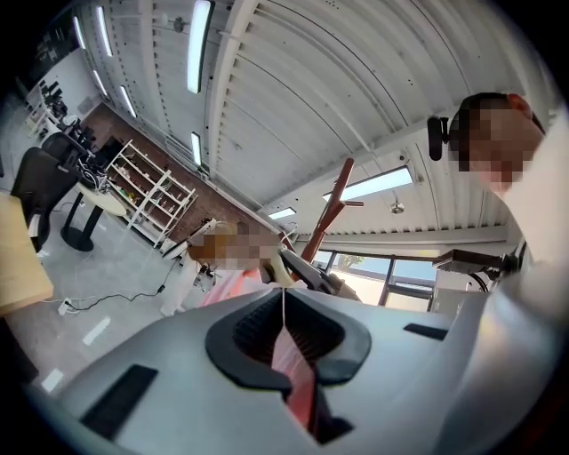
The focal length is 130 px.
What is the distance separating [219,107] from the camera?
157.5 centimetres

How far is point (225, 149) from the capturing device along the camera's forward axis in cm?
263.9

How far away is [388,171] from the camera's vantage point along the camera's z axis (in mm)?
1103

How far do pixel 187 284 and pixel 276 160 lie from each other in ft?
7.769

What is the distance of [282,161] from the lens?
2.247m

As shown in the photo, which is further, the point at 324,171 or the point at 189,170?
the point at 189,170

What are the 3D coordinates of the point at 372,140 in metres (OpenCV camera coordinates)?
(0.982, -0.956, 1.205)

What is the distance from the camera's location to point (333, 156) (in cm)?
167.4

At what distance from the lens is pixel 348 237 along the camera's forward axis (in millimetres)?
3355

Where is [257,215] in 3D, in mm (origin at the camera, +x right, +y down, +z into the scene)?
(-934, -364, 4600)

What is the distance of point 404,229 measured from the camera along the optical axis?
2.070 meters

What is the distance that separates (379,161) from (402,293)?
2459mm

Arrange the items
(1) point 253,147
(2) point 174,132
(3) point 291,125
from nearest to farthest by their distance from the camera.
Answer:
(3) point 291,125 → (1) point 253,147 → (2) point 174,132

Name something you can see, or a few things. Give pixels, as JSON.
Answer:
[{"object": "rack", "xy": [330, 209]}, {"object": "garment", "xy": [234, 285]}]

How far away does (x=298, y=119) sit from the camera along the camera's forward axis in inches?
55.94

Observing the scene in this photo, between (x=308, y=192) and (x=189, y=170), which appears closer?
(x=308, y=192)

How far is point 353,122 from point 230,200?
13.044 feet

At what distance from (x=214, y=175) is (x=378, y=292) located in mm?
5330
